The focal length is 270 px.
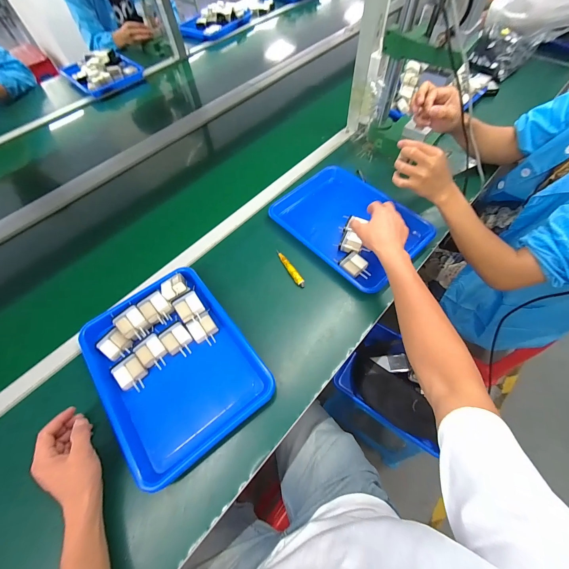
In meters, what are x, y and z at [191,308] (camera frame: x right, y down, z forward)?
(-0.177, 0.046, 0.517)

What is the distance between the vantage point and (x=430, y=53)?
602 millimetres

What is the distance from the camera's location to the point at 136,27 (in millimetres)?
1198

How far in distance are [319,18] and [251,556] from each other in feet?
7.664

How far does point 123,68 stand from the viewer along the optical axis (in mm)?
1107

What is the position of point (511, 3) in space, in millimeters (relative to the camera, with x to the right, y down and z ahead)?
(813, -1006, 975)

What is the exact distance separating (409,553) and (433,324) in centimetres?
28.0

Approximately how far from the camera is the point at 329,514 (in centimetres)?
49.3

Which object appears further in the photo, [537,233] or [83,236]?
[83,236]

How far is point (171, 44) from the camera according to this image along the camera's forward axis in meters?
1.169

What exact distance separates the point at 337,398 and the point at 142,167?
1.555 m

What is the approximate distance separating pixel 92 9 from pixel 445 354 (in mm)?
2002

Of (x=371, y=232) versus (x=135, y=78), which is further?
(x=135, y=78)

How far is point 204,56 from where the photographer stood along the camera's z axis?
1430 mm

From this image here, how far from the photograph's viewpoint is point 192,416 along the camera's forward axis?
1.564ft

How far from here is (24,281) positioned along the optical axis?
1.248 meters

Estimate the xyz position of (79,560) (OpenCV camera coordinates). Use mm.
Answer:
(-266, 357, 353)

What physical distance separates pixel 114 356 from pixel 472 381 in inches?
23.10

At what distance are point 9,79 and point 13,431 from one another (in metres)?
1.332

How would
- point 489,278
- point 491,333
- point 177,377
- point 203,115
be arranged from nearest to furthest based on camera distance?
point 177,377
point 489,278
point 491,333
point 203,115

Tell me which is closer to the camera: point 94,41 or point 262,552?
point 262,552

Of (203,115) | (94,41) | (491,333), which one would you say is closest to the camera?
(491,333)

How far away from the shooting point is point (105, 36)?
50.72 inches
